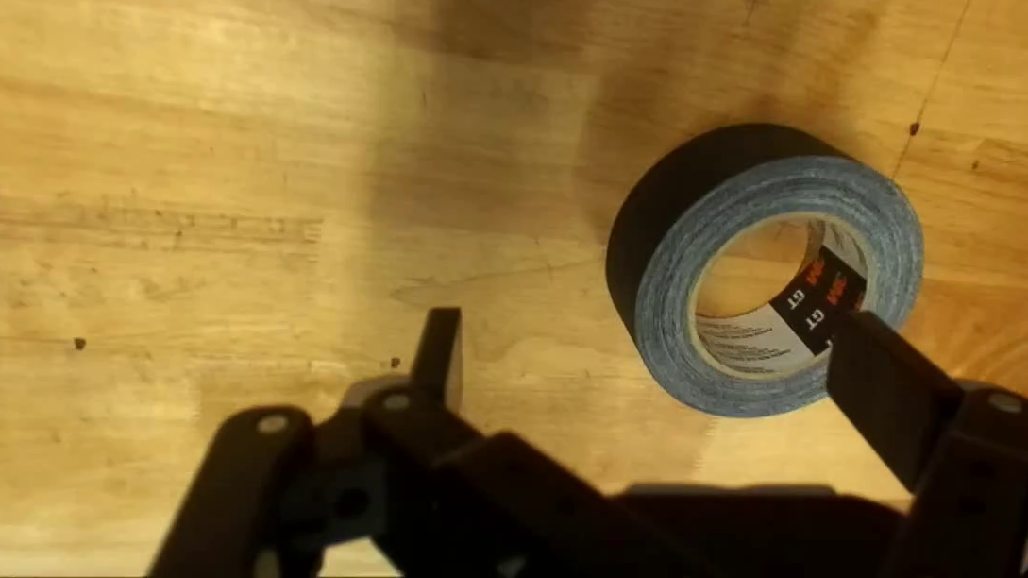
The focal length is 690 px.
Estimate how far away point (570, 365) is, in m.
0.357
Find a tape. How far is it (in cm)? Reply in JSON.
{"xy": [754, 175], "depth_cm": 26.7}
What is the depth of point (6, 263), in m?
0.290
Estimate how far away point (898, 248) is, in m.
0.289
